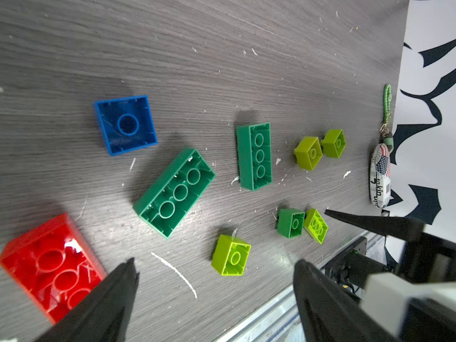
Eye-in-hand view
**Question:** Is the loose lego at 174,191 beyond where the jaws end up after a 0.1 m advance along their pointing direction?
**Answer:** no

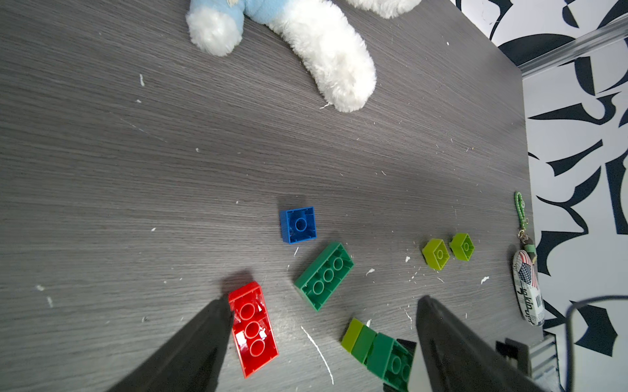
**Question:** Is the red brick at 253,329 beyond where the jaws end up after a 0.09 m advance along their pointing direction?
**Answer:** no

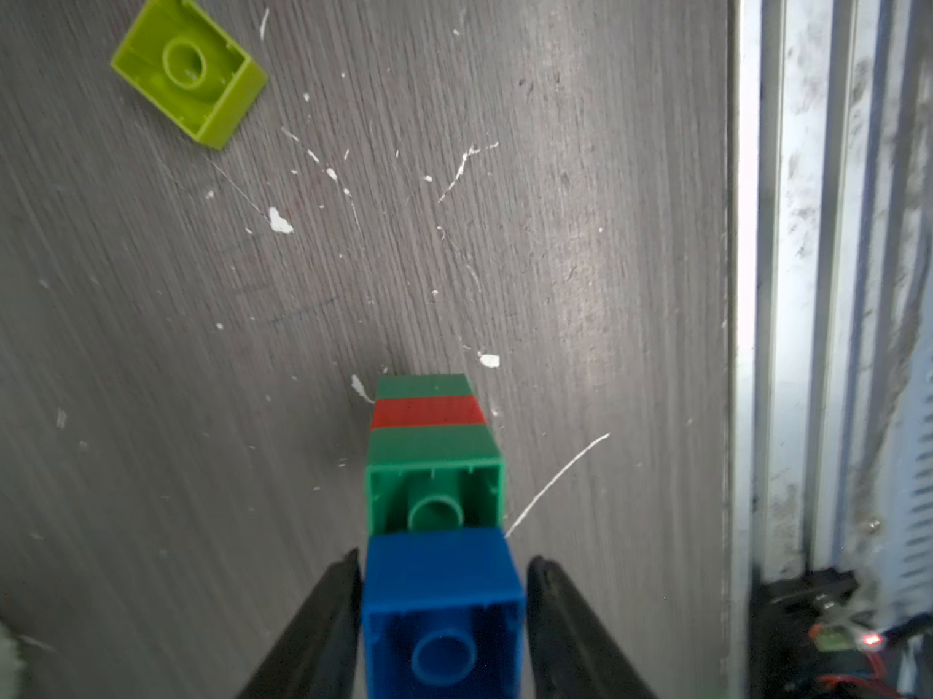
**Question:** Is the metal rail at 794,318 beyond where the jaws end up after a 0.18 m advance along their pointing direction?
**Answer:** no

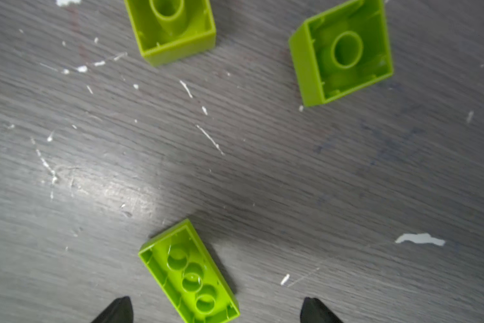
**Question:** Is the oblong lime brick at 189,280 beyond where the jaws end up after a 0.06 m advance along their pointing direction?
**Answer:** no

